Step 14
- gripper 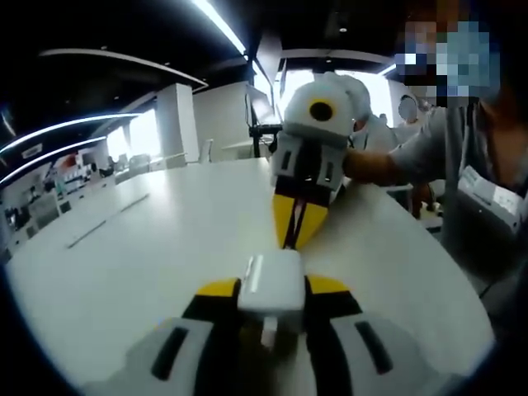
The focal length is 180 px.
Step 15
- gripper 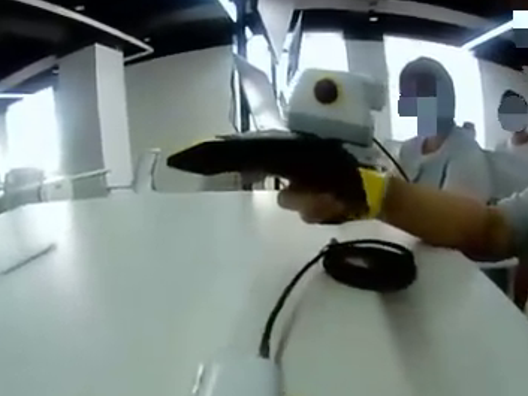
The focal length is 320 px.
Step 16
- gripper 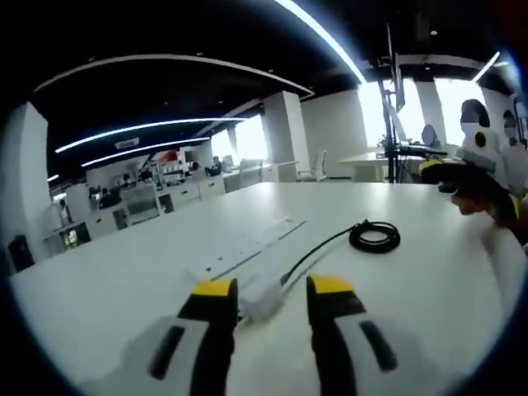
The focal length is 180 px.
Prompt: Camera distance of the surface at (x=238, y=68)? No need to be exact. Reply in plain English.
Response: That's 273 cm.

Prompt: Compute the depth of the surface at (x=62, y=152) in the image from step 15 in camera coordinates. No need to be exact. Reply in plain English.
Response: Somewhere near 414 cm.

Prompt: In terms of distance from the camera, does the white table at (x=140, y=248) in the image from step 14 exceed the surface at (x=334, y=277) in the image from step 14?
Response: yes

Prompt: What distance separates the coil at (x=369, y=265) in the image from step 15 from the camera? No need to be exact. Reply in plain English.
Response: Its depth is about 27 cm.

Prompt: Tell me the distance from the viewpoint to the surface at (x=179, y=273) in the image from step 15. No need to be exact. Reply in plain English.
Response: Maybe 30 cm.

